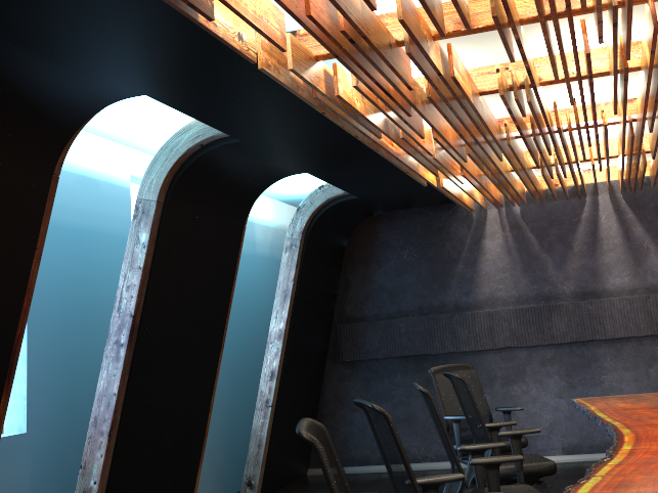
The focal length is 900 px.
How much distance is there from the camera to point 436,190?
9910mm

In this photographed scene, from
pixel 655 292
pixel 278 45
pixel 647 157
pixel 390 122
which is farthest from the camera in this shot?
pixel 647 157

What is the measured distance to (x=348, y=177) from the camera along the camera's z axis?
8.63 m

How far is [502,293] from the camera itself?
10.9 m

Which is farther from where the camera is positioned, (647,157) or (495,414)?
(647,157)

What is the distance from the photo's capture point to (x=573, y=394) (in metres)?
10.6

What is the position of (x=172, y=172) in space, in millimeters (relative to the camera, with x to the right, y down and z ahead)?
(-1194, -566, 6854)

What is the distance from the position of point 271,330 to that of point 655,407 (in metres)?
4.26

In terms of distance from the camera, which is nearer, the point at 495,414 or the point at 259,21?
the point at 259,21

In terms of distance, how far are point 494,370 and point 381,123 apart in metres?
5.38

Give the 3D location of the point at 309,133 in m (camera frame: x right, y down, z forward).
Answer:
(-0.15, -0.85, 6.69)

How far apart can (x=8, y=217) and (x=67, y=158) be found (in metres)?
2.75

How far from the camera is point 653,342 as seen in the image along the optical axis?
10.3 m

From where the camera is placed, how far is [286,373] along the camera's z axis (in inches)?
398

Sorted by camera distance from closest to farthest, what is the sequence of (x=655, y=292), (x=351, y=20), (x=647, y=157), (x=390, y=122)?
(x=351, y=20) → (x=390, y=122) → (x=655, y=292) → (x=647, y=157)

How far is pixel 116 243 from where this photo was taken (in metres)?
8.50

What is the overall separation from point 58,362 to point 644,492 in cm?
513

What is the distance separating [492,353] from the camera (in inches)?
428

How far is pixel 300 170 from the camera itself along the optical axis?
808 centimetres

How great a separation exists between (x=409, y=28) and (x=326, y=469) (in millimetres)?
2144

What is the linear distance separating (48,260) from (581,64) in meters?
4.48

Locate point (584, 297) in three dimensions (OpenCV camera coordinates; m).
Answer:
(2.97, 0.57, 10.60)
